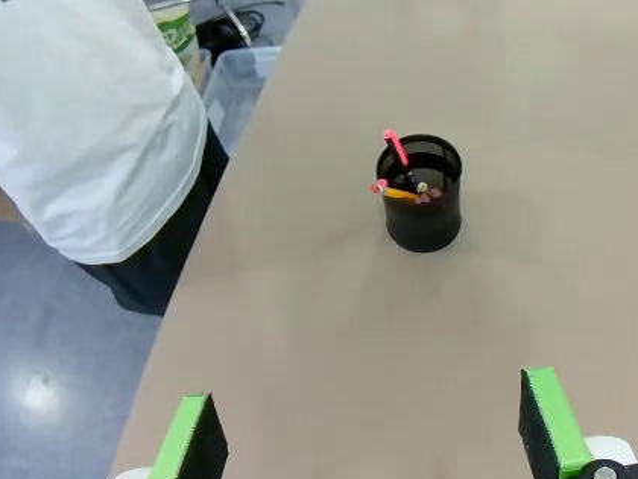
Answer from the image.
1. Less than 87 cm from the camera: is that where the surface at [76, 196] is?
yes
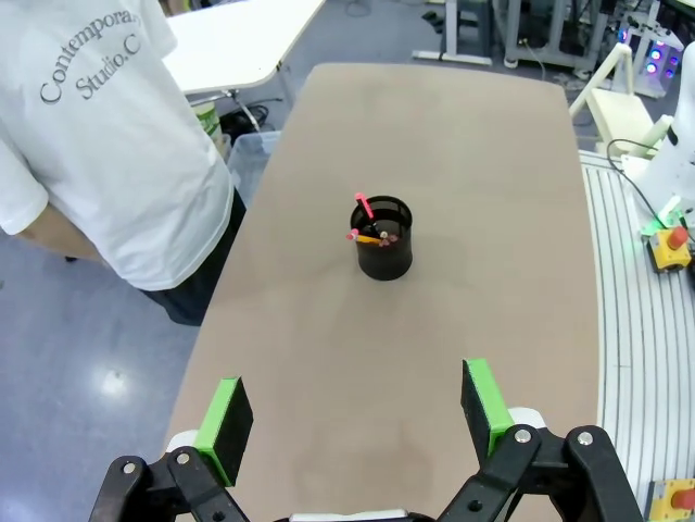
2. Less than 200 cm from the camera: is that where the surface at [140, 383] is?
yes
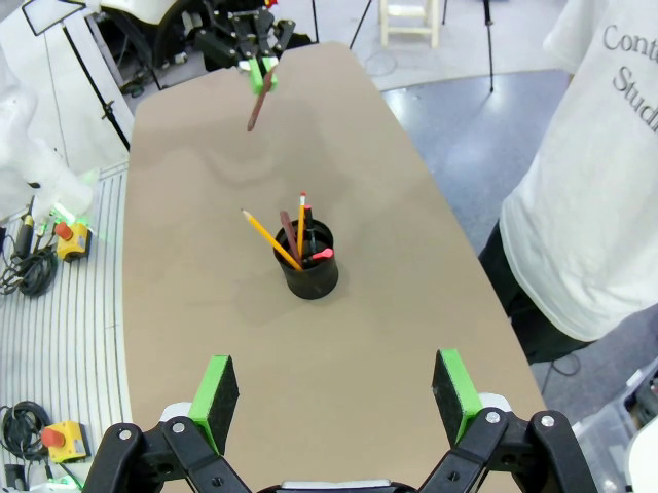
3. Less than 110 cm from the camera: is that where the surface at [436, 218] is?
yes
